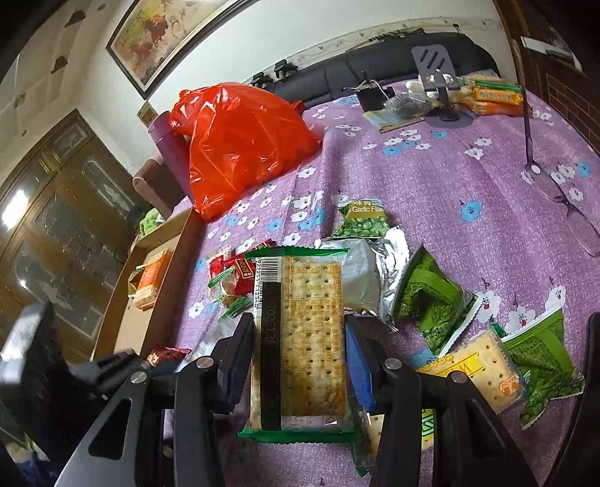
Input: How much further from the camera does the surface at (336, 130) appear to be than the surface at (396, 194)?
Output: Approx. 13 cm.
Input: Can you tell if the surface at (218, 355) is closer to the camera than the surface at (187, 266)? Reply YES or NO.
Output: YES.
Input: Tell me the distance between the camera and the surface at (332, 85).
Output: Approx. 107 cm.
